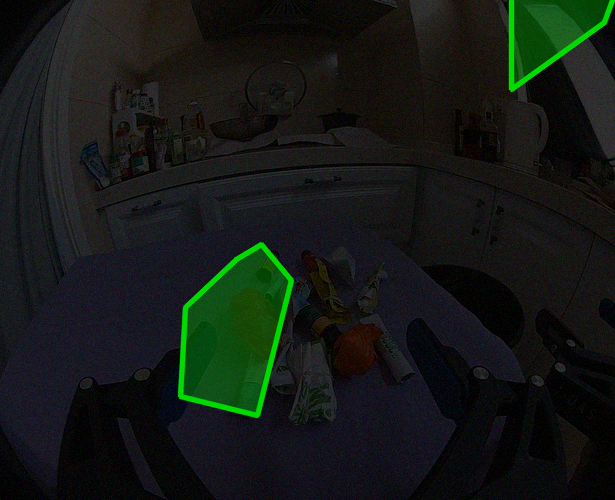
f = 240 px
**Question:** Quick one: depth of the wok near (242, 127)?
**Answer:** 78.4 cm

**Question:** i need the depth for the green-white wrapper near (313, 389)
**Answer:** 15.9 cm

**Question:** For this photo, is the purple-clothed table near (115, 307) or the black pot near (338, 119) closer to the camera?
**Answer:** The purple-clothed table

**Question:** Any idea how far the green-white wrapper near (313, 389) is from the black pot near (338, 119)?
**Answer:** 105.3 cm

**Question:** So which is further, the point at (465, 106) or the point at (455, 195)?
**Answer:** The point at (465, 106)

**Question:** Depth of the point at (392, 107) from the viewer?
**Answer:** 99.0 cm

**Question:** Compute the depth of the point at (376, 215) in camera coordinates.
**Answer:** 83.4 cm

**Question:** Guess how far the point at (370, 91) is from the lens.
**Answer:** 112.6 cm

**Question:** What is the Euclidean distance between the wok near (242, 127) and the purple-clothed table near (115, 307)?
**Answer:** 77.7 cm

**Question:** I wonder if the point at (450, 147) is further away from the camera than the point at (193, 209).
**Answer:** Yes

